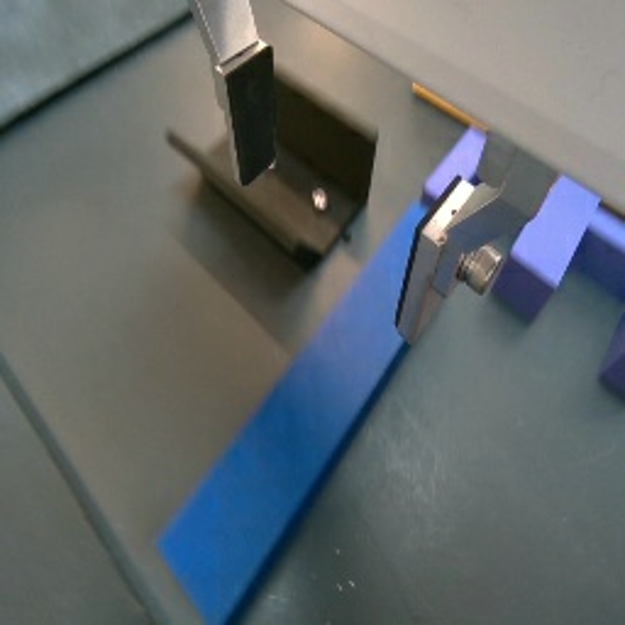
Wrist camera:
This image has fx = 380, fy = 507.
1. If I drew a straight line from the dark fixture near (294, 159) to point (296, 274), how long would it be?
8.1 centimeters.
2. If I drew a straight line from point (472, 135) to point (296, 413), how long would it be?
20.9 centimeters.
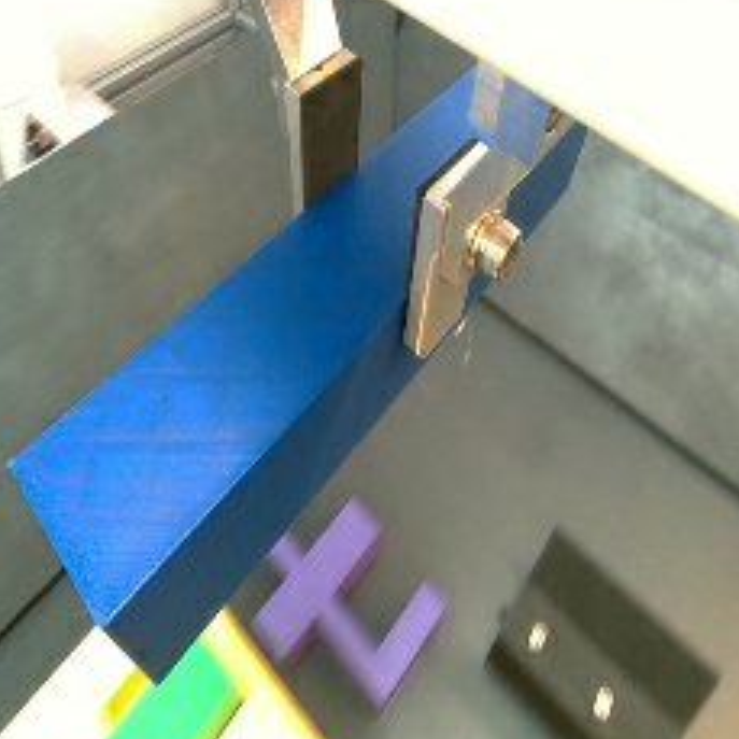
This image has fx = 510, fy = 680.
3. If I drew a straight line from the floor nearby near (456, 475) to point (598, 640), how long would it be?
13.9 centimeters.
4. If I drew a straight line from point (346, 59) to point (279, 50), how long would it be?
2.1 centimeters.
